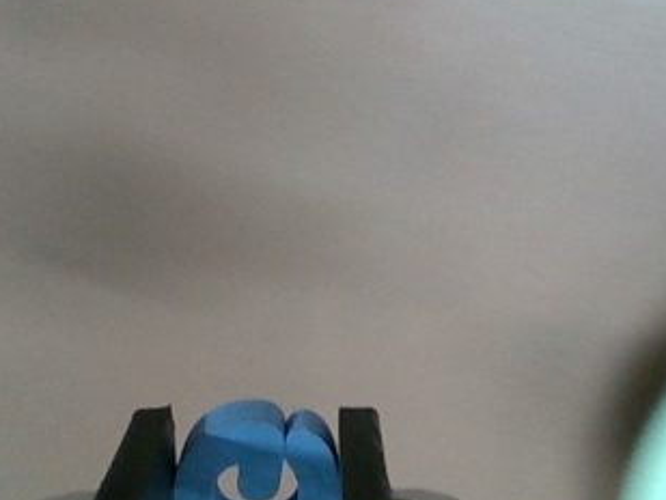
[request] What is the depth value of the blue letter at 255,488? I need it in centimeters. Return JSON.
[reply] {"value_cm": 15.0}
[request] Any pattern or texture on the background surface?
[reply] Plain, with soft blurry shadows
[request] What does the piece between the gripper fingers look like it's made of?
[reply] It looks like painted wood or possibly foam, but I can't be certain from this view.
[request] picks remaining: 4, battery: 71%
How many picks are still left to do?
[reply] There are 4 picks remaining.
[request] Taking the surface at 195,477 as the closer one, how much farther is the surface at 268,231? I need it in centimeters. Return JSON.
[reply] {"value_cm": 12.5}
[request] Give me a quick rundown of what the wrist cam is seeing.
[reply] Two dark gripper fingers come in from the bottom edge with a blue curved piece between them. Behind them is a plain, blurry grey-beige surface with soft shadows. A pale green rounded object is partly visible at the lower right edge.
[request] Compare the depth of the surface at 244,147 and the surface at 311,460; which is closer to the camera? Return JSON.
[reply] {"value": "surface at 311,460"}
